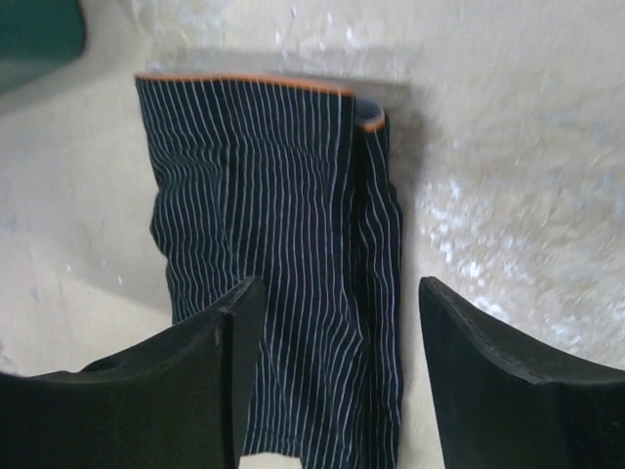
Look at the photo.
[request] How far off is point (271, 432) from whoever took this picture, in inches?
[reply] 11 in
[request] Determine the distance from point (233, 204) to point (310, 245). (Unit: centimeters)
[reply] 5 cm
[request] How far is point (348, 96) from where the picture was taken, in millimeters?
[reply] 169 mm
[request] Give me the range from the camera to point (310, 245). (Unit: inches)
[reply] 8 in
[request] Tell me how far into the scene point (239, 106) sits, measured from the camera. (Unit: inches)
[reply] 8 in
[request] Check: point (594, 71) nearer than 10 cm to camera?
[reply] no
